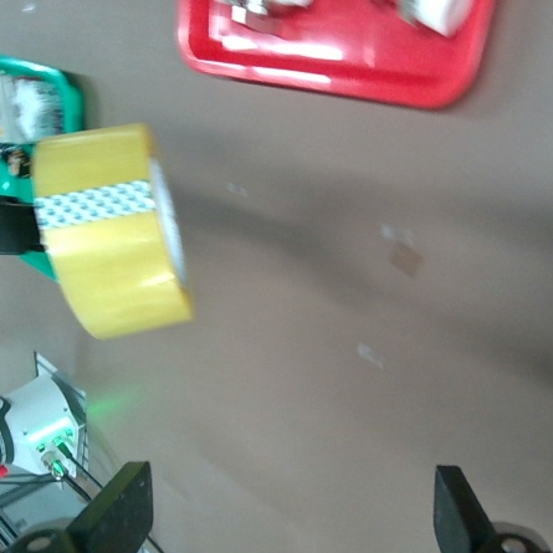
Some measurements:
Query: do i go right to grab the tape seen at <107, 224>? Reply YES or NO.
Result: NO.
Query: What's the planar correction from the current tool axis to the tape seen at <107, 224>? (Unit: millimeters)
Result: Go 89 mm to the left and 87 mm up.
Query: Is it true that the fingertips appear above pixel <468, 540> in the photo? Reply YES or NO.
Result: YES.
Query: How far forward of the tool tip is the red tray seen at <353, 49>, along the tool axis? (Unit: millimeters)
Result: Close to 293 mm.
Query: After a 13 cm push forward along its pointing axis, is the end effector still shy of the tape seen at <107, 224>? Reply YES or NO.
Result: NO.
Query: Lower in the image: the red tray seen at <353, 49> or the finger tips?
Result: In the image, the finger tips appear lower than the red tray seen at <353, 49>.
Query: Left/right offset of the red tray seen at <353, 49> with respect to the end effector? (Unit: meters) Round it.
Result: 0.03 m to the right, approximately.
